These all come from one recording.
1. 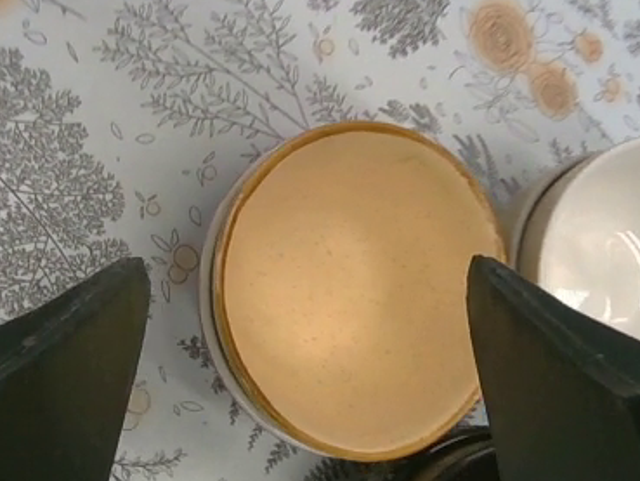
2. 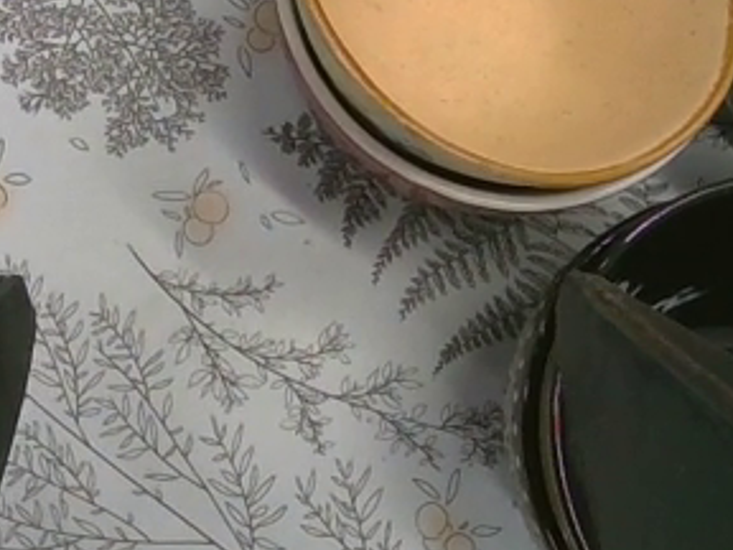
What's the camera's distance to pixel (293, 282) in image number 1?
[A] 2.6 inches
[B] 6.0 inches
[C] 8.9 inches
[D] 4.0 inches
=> [C] 8.9 inches
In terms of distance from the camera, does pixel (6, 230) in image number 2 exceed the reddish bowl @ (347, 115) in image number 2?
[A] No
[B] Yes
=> [B] Yes
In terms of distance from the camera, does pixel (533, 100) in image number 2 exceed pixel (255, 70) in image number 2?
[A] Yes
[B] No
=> [B] No
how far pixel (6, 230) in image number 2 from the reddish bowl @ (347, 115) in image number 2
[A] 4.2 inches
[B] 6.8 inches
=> [A] 4.2 inches
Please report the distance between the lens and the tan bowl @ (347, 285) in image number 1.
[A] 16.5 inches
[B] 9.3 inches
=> [B] 9.3 inches
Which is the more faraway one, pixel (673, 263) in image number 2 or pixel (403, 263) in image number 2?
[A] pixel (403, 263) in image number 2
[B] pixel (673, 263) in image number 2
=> [A] pixel (403, 263) in image number 2
